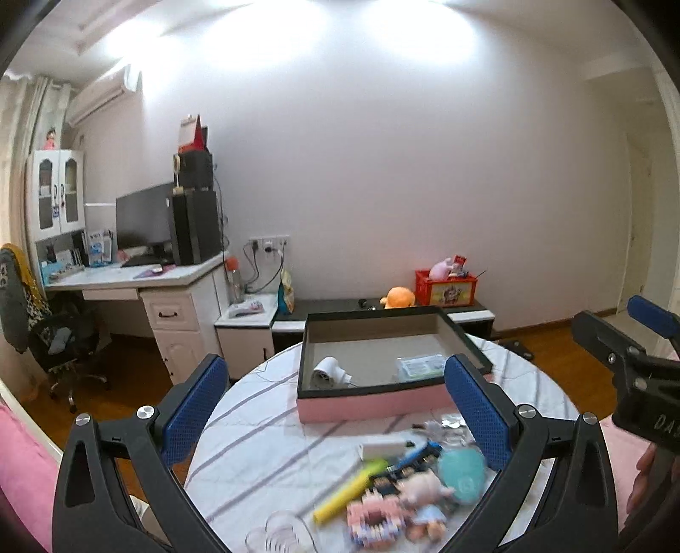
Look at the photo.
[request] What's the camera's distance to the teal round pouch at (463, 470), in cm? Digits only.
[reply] 19.1
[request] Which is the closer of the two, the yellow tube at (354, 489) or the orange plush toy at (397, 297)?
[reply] yellow tube
